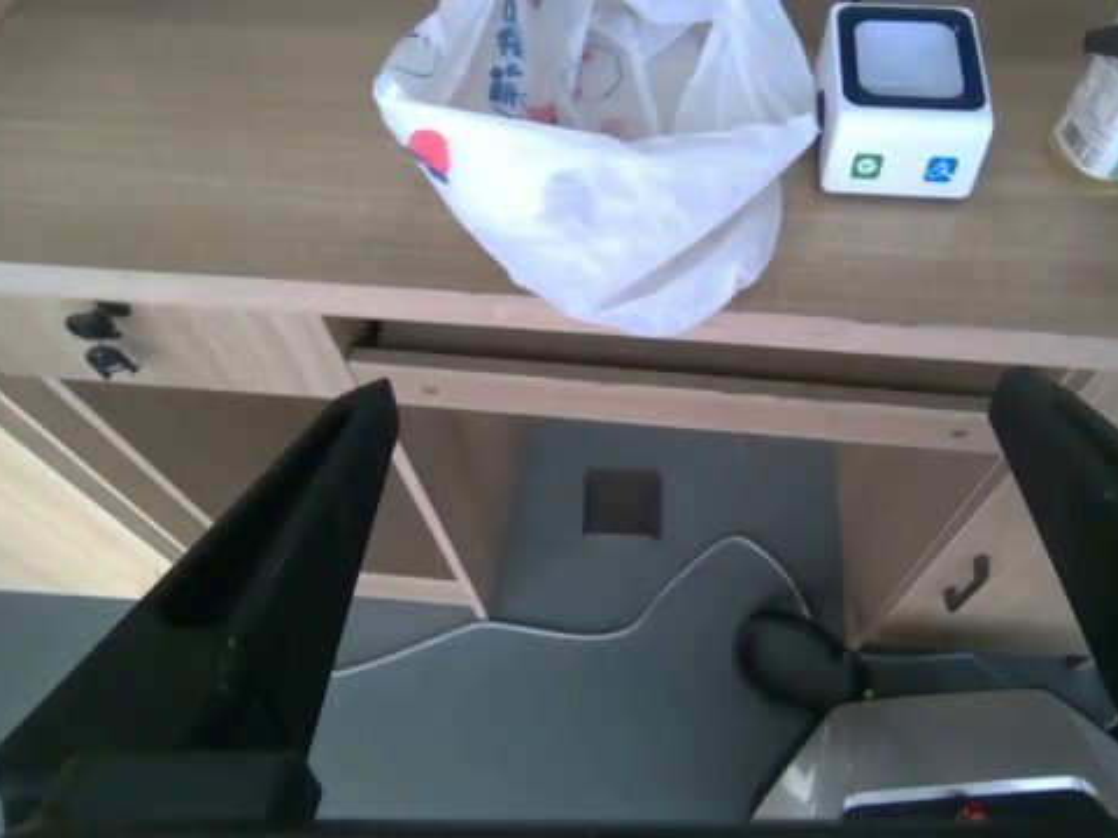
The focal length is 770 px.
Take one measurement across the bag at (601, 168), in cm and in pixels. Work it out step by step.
Physical span ≈ 21.0 cm
Edge pixels: (420, 168), (786, 168)
Apparent span = 786 - 420 = 366 px
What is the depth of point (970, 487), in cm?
66.8
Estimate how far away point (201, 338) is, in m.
0.55
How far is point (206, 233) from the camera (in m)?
0.49
